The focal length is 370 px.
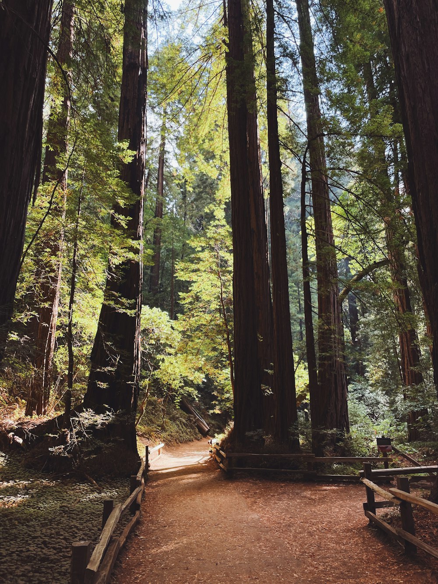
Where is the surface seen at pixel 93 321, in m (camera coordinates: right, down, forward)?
(-3.43, 0.82, 10.12)

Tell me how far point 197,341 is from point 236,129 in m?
7.90

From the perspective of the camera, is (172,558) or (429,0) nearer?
(429,0)

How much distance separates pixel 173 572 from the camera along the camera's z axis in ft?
13.6

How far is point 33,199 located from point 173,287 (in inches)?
864

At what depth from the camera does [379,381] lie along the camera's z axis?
16547mm

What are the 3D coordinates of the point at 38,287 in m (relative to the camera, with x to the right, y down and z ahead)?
(-3.59, -0.09, 7.34)

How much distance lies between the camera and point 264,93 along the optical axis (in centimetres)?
1300

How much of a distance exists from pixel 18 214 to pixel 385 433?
13473 millimetres

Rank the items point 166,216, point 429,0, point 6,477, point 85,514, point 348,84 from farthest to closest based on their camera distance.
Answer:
point 166,216
point 348,84
point 6,477
point 85,514
point 429,0

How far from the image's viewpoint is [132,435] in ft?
27.7

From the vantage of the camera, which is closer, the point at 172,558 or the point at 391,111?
the point at 172,558

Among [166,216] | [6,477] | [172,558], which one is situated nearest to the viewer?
[172,558]

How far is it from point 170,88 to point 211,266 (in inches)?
266

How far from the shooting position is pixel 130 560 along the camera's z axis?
4461 millimetres

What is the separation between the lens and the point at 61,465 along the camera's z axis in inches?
285

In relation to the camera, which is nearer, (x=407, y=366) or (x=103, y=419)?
(x=103, y=419)

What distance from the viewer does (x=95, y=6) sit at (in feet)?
15.1

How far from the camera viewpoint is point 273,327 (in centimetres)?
1037

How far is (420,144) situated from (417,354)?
9.64m

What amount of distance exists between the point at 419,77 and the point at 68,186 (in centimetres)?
736

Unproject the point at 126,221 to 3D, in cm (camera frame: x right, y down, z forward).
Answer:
(-216, -166, 865)

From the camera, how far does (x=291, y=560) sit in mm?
4320
